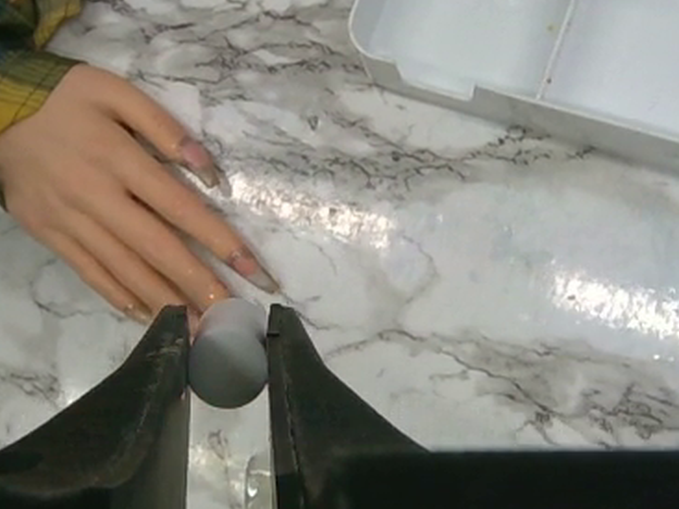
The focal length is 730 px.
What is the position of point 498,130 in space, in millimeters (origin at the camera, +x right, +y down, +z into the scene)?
(67, -53, 318)

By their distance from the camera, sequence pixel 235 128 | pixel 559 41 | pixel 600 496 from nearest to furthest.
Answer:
pixel 600 496, pixel 559 41, pixel 235 128

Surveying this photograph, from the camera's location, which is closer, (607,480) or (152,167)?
(607,480)

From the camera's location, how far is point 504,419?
30.5 cm

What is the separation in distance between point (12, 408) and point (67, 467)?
0.311 m

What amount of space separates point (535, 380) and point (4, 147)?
0.255m

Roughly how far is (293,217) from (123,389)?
0.234 metres

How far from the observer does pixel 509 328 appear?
1.011 ft

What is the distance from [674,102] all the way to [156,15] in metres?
0.239

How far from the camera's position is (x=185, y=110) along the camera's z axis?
34.5 centimetres

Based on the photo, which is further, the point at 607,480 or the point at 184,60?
the point at 184,60

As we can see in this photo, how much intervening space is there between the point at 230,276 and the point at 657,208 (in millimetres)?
181

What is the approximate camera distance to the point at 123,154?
31.6 cm

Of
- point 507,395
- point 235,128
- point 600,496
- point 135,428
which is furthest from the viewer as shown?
point 235,128

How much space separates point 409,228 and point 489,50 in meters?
0.084

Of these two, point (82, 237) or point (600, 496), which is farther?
point (82, 237)

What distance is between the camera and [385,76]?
31.1cm

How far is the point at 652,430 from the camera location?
0.295 metres

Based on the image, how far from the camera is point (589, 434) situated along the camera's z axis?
299 mm

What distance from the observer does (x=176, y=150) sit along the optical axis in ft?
1.061

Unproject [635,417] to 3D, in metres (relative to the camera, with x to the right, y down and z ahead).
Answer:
(0.114, 0.063, 0.297)

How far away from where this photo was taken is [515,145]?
1.037 ft

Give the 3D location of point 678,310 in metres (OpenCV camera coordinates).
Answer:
(0.131, 0.021, 0.298)
